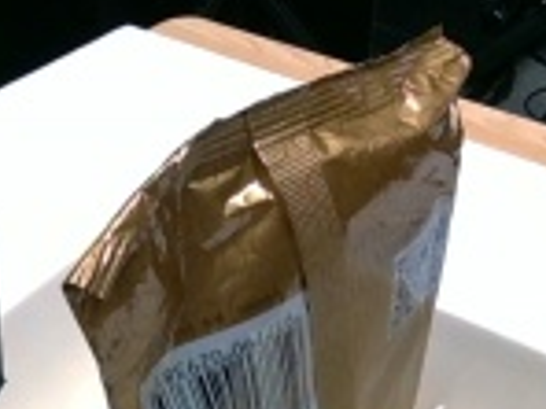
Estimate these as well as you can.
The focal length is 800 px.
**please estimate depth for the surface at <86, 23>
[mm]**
1380 mm.

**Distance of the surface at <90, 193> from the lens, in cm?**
44.4 cm.

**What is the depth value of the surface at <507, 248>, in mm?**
383 mm.

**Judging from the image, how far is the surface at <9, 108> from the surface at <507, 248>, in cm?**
32.8 cm.

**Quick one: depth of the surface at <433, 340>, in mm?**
236 mm.

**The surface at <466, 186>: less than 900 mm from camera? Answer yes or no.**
Yes.

